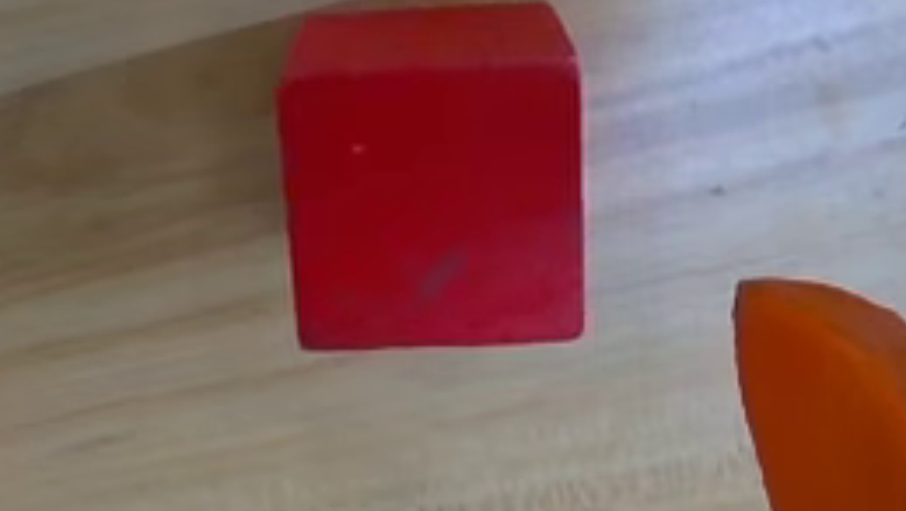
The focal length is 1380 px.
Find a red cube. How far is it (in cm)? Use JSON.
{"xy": [435, 131], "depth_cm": 18.0}
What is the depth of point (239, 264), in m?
0.23
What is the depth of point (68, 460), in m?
0.25
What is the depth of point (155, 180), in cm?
23.1
